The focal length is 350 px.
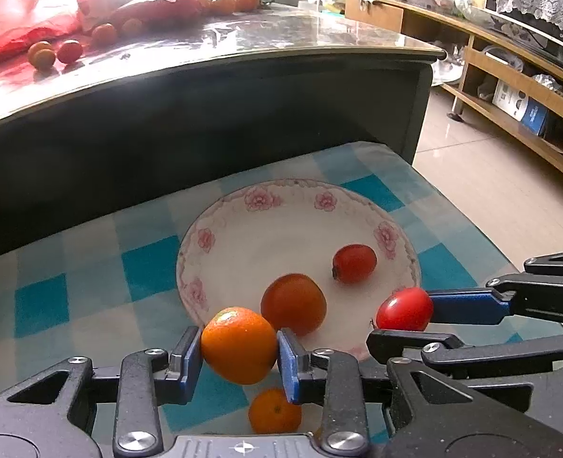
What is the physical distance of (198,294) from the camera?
9.60 inches

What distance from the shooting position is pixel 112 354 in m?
0.227

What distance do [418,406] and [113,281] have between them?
0.269 meters

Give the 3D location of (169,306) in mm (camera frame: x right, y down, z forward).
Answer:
(-87, 60, 262)

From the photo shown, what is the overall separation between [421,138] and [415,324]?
1.085m

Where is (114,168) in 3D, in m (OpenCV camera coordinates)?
(-0.150, -0.058, 0.293)

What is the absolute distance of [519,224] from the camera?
2.691 feet

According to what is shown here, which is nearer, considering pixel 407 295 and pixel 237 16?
pixel 407 295

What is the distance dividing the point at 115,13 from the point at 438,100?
4.559 ft

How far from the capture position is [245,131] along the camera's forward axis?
33.9 cm

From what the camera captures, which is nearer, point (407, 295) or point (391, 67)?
point (407, 295)

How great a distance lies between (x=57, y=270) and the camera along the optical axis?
0.911 ft

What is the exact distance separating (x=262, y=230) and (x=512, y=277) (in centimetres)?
20.9

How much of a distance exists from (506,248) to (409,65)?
0.603 metres

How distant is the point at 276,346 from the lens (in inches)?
5.37

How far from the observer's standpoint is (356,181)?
379 mm

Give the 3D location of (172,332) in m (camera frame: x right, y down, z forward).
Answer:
(-0.080, 0.076, 0.245)

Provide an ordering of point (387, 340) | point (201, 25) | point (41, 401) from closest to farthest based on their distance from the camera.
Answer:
point (41, 401), point (387, 340), point (201, 25)

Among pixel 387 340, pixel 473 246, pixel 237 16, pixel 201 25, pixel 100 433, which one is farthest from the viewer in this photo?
pixel 237 16

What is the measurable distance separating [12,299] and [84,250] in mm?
86

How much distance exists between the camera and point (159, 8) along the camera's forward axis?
383mm

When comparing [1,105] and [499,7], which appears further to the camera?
[499,7]

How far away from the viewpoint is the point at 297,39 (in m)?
0.327
